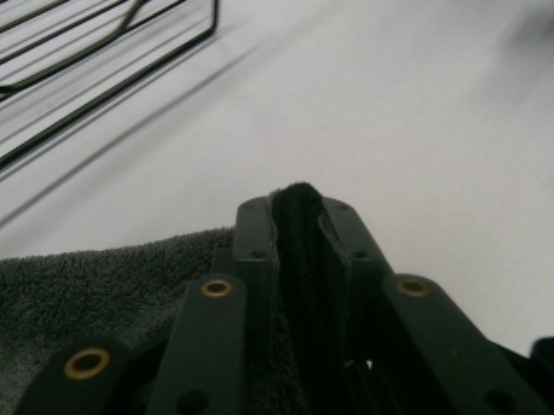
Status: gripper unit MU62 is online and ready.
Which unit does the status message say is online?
MU62
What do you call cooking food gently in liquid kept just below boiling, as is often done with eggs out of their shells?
Poaching
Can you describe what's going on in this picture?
A robot gripper's dark fingers are closed around a fold of dark grey, fuzzy cloth above a plain white surface. Part of a black wire rack shows in the upper left corner, casting thin shadows on the surface.
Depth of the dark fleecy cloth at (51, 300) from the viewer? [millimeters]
116
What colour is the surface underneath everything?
It's white, with a slightly greyish tint.
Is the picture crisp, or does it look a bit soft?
It looks a bit soft and grainy, with blurry areas near the edges.
